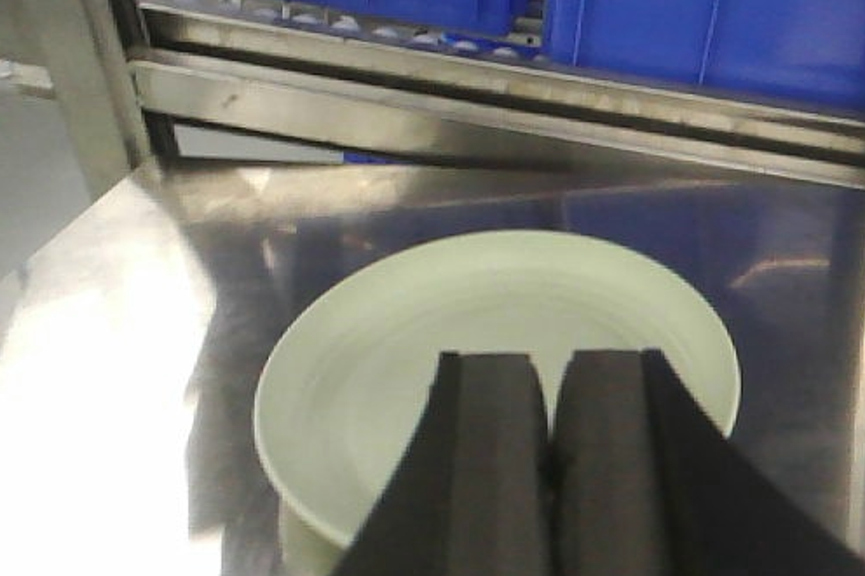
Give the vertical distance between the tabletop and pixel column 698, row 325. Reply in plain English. It's 2.9 centimetres up.
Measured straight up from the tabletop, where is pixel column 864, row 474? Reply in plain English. It's 0.0 centimetres up.
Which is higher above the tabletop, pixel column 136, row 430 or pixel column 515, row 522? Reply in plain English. Pixel column 515, row 522 is higher.
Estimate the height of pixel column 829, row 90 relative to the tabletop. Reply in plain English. It's 4.0 centimetres up.
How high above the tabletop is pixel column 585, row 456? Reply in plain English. Its height is 23.4 centimetres.
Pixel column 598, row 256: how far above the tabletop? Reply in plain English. It's 3.1 centimetres up.
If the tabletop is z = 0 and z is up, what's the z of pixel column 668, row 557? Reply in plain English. It's 23.7 centimetres up.
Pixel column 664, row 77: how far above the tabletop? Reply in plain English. Its height is 4.4 centimetres.
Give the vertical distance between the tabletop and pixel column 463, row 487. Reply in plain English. It's 23.6 centimetres up.
